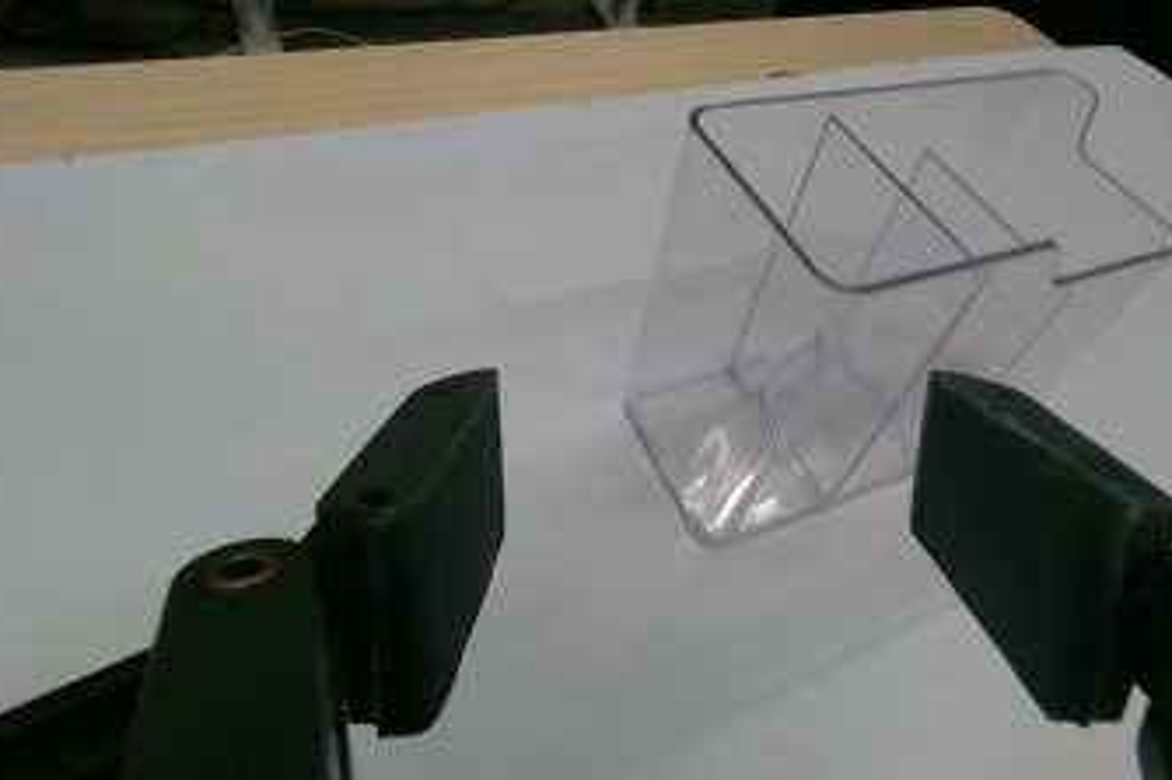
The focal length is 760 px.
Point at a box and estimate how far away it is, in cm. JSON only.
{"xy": [872, 334], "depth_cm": 15.2}
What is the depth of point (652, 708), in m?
0.19
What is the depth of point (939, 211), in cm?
21.1
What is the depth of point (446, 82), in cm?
37.1
